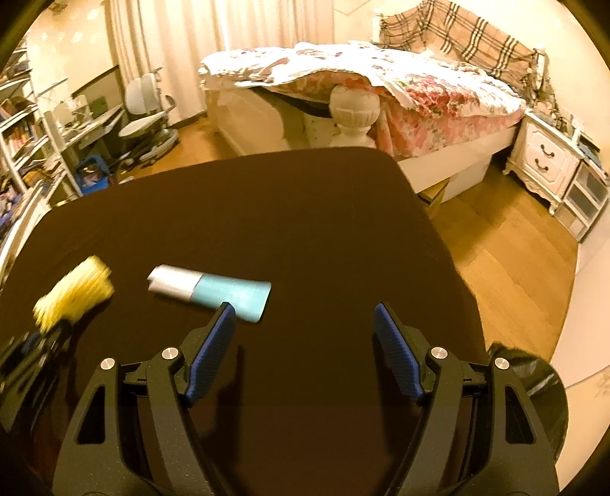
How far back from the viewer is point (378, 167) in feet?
0.757

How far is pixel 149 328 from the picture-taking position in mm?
135

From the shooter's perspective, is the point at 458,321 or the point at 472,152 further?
the point at 472,152

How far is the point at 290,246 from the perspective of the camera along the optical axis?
0.173 metres

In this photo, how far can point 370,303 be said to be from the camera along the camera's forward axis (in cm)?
14.0

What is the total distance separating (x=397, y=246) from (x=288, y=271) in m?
0.082

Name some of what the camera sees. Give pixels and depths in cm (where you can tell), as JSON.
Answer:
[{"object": "floral cover", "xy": [381, 83], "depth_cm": 29.8}, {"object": "black-lined trash bin", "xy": [534, 385]}, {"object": "white nightstand", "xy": [545, 156]}]

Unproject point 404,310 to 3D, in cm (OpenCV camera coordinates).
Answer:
(6.2, 4.0, 13.4)

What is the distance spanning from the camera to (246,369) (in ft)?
0.388

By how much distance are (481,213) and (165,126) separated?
2627 millimetres

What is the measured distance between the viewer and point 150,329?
13.4 centimetres

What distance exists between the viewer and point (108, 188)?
27.6 cm

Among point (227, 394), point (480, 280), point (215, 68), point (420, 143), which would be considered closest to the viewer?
point (227, 394)

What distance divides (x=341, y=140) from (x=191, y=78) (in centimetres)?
240.4

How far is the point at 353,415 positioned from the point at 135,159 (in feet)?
7.822

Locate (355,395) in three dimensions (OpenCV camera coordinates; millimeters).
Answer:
(26, 79, 105)

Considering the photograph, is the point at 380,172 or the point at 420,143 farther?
the point at 420,143

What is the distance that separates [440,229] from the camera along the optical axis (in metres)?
0.936
